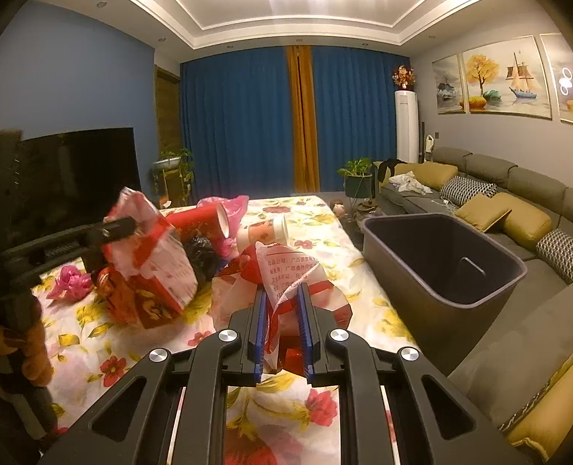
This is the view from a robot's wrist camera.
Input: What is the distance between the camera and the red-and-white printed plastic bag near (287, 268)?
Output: 0.12 metres.
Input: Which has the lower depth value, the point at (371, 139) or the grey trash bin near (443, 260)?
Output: The grey trash bin near (443, 260).
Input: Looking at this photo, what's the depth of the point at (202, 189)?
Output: 3.25 metres.
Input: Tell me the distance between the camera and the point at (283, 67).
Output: 2.65 metres.
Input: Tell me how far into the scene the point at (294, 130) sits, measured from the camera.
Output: 2.99 metres.
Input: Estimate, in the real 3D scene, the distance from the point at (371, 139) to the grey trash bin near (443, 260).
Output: 3.14 metres.
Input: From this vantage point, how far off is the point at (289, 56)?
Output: 2.58 metres.
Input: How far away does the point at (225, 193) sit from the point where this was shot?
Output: 3.29 metres.
